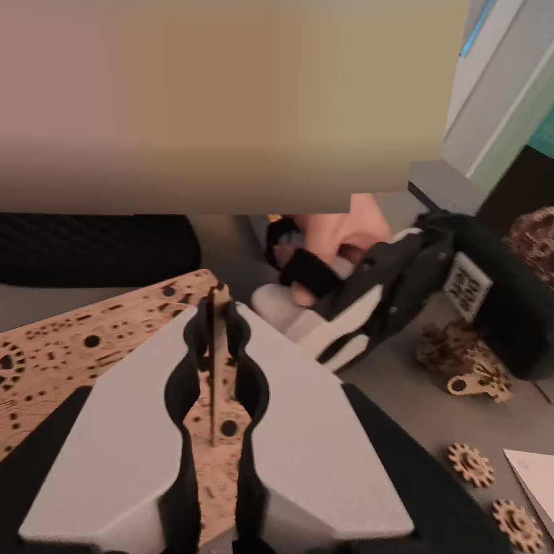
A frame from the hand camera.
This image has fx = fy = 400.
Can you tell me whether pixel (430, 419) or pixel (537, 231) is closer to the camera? pixel (430, 419)
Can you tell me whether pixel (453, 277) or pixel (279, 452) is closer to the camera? pixel (279, 452)
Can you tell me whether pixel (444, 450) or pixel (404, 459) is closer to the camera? pixel (404, 459)
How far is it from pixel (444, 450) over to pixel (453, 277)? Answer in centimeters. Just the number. 11.6
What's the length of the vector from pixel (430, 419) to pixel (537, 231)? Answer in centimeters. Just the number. 23.5
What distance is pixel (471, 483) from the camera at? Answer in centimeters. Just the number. 24.7
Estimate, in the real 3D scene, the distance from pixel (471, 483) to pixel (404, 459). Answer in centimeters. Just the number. 21.7
